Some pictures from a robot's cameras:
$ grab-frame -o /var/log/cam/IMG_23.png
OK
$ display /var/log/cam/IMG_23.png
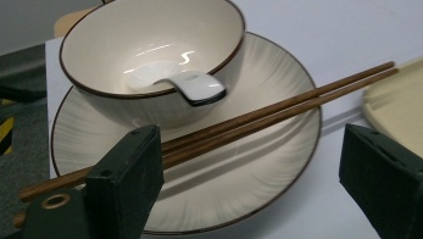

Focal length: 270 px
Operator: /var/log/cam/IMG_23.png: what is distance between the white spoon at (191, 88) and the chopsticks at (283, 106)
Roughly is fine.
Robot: 0.08 m.
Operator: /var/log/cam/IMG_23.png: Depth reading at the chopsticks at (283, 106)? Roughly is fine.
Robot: 0.17 m.
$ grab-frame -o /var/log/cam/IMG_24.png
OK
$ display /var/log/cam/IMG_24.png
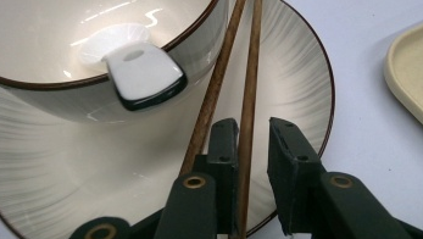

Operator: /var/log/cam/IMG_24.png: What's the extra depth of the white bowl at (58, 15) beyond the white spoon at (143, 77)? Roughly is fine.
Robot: 0.08 m.
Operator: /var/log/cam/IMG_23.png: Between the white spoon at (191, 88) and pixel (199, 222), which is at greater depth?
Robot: Pixel (199, 222).
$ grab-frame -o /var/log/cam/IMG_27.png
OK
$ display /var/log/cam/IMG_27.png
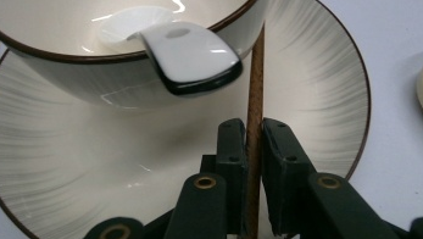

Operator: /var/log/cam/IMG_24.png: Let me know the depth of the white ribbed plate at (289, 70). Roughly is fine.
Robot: 0.16 m.
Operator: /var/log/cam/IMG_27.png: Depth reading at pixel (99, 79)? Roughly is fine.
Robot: 0.09 m.
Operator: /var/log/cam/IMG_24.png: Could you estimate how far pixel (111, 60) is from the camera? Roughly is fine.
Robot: 0.08 m.
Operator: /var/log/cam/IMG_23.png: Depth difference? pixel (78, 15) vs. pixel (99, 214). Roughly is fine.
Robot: 0.31 m.
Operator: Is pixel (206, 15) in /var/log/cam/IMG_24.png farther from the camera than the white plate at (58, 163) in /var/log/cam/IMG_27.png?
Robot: No.
